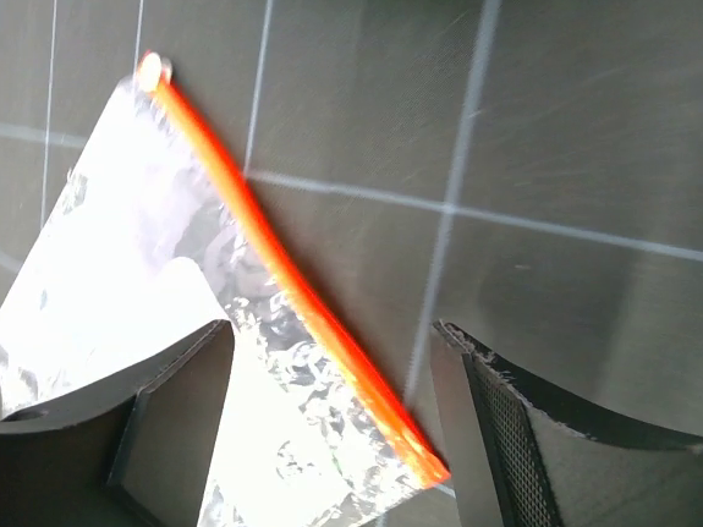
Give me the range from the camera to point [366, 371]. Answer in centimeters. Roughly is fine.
20 cm
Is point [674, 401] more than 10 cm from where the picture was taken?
Yep
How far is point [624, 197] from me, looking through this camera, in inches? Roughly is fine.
6 in
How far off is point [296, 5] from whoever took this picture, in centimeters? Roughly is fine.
22 cm
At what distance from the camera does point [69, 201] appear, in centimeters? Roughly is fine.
33 cm
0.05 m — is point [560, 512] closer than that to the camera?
Nope
